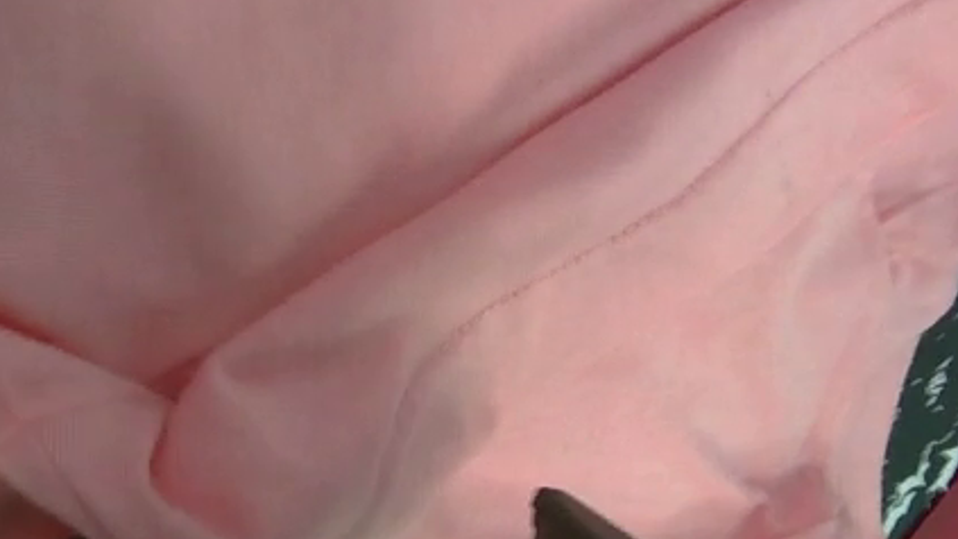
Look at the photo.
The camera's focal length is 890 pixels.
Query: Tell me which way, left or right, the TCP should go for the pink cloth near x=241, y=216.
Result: Hmm, left.
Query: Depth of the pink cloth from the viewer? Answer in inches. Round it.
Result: Estimated at 5 in.
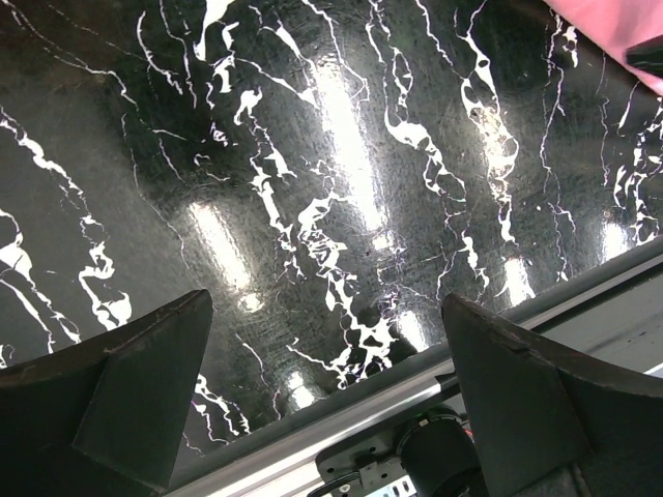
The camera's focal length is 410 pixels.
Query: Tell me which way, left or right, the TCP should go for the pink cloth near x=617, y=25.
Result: Hmm, right.
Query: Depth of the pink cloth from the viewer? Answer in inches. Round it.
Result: Estimated at 10 in.
